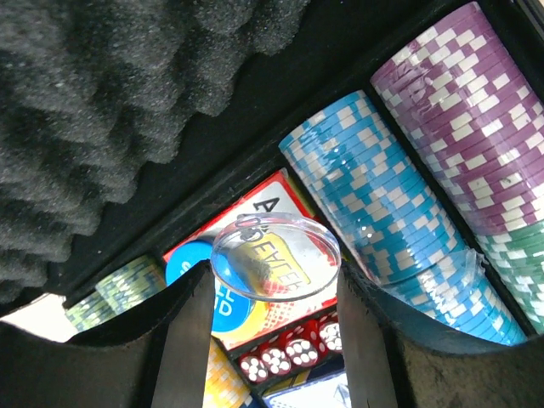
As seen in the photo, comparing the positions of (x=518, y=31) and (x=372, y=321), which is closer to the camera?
(x=372, y=321)

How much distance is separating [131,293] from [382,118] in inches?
6.18

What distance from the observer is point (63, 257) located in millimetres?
211

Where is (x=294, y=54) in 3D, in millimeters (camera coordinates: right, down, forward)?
(8, -53, 131)

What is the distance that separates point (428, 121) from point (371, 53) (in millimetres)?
30

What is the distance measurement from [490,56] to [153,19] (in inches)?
3.70

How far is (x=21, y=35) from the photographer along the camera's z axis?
67 mm

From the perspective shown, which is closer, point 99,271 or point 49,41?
point 49,41

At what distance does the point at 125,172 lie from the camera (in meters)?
0.156

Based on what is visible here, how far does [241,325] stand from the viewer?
18.7 centimetres

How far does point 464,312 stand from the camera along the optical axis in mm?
128

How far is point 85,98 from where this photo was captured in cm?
9.2

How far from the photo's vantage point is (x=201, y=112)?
15.1 centimetres

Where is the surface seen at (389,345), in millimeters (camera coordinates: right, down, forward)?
(23, 28, 71)

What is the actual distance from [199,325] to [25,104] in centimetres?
7.1

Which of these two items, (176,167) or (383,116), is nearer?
(383,116)

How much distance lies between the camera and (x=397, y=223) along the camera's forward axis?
128 millimetres

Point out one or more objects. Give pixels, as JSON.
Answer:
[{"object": "clear round button", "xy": [276, 251]}]
